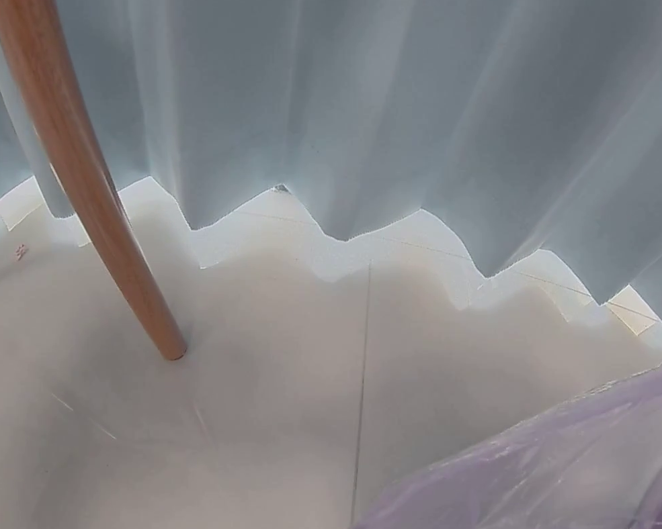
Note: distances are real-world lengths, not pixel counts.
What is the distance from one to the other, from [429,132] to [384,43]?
12.8 cm

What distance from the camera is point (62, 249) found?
1.354 feet

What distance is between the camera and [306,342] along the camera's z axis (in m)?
0.37

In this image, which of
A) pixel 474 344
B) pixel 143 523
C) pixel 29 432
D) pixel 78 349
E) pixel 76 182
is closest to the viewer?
pixel 76 182

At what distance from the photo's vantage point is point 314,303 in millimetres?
407

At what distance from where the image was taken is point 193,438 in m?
0.28

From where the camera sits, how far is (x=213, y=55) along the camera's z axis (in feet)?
0.99

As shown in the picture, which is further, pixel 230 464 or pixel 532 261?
pixel 532 261

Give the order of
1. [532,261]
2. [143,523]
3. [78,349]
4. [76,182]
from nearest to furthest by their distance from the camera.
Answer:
[76,182]
[143,523]
[78,349]
[532,261]

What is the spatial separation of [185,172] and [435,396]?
0.36 m

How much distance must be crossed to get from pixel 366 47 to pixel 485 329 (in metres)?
0.35

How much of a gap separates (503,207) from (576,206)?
13.1 cm

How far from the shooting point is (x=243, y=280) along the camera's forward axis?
0.41 metres

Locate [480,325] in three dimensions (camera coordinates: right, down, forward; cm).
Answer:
(19.5, 7.2, 43.1)

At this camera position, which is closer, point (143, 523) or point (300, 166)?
point (143, 523)

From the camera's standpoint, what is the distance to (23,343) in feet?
1.05

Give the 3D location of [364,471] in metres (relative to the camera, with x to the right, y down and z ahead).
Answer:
(0.031, 0.188, 0.281)

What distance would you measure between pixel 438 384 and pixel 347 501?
0.537 ft

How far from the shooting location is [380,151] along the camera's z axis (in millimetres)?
367

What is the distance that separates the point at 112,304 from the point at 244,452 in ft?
0.78

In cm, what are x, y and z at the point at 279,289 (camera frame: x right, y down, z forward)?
(-6.1, 2.8, 41.5)

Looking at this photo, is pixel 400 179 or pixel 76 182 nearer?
pixel 76 182

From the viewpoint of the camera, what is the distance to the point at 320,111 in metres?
0.38
